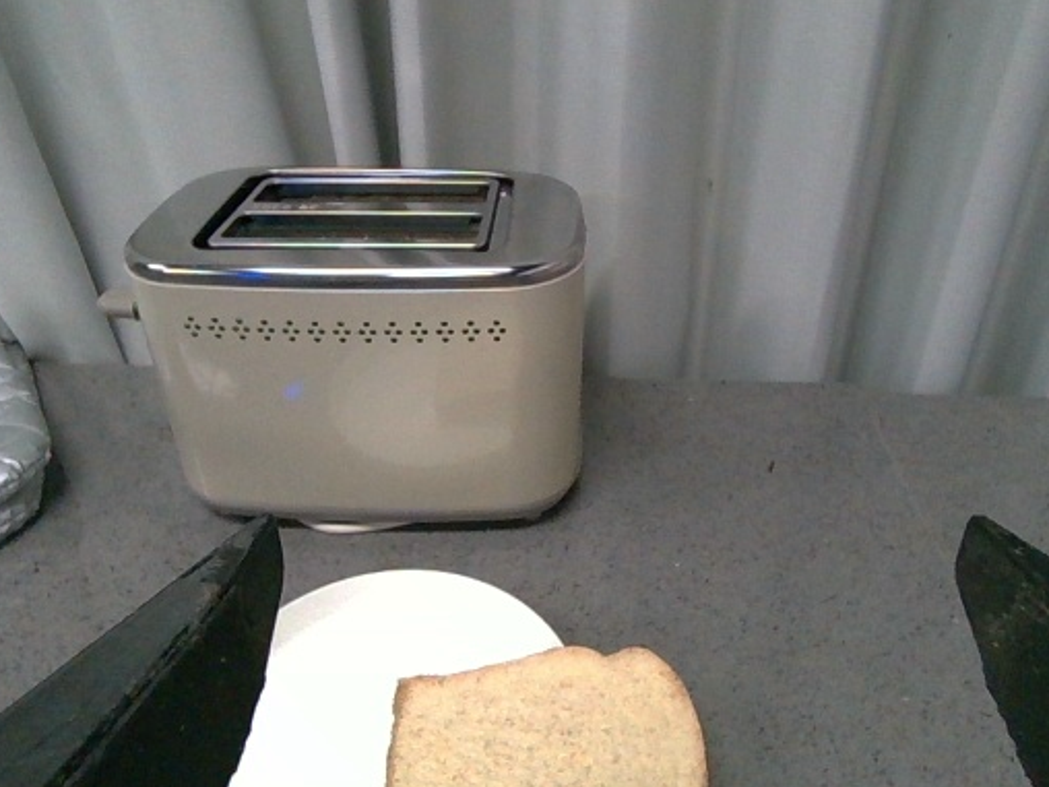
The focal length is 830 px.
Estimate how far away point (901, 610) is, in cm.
45.4
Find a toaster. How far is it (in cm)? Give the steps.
Pixel: (362, 333)
Edges: (149, 346), (580, 352)
Apparent size = sqrt((580 - 149)^2 + (352 - 346)^2) = 431 px
True size ≈ 23.9 cm
Distance = focal length * true size / apparent size = 830 * 23.9 / 431 = 46.0 cm
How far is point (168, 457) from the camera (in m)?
0.577
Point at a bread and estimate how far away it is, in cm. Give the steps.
Pixel: (568, 740)
Edges: (393, 742), (703, 742)
Apparent size = 703 - 393 = 310 px
True size ≈ 13.7 cm
Distance = focal length * true size / apparent size = 830 * 13.7 / 310 = 36.7 cm
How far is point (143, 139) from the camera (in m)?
0.597
